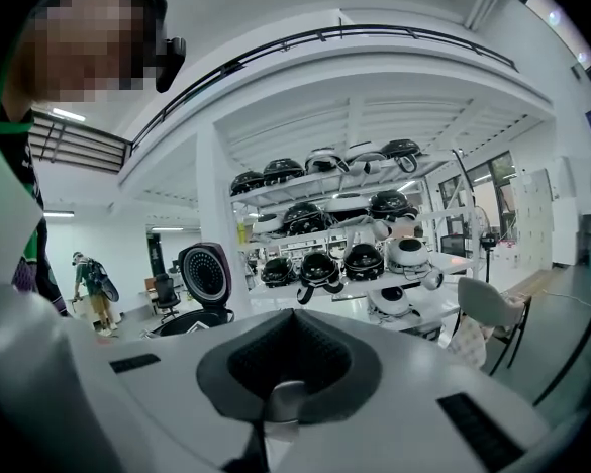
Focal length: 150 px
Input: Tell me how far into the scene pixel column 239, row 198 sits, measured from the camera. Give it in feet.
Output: 4.0 ft.
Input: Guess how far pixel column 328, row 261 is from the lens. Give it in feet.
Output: 4.1 ft.
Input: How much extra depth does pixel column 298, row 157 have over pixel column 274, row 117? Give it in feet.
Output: 3.6 ft.
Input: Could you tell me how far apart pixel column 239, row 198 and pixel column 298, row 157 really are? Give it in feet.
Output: 6.4 ft.
